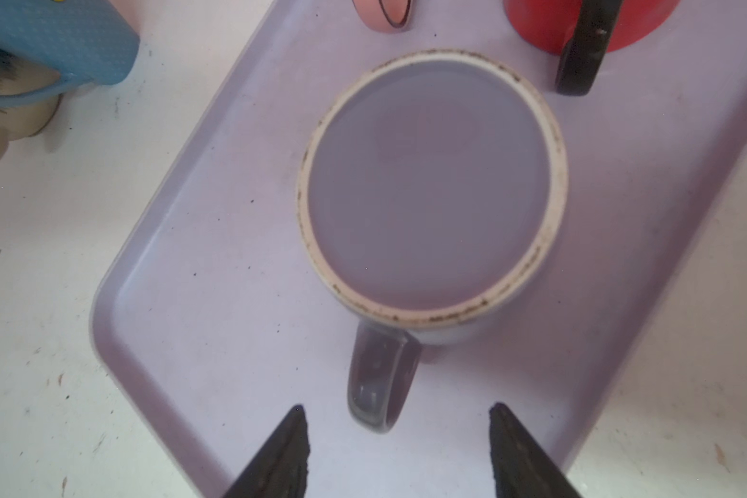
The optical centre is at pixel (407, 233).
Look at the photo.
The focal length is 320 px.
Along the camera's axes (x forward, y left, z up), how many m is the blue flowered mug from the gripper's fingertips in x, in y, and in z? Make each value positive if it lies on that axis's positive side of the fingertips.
(0.108, 0.229, 0.190)
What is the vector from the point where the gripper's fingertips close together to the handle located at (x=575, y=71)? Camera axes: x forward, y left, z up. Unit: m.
(0.039, -0.077, 0.116)
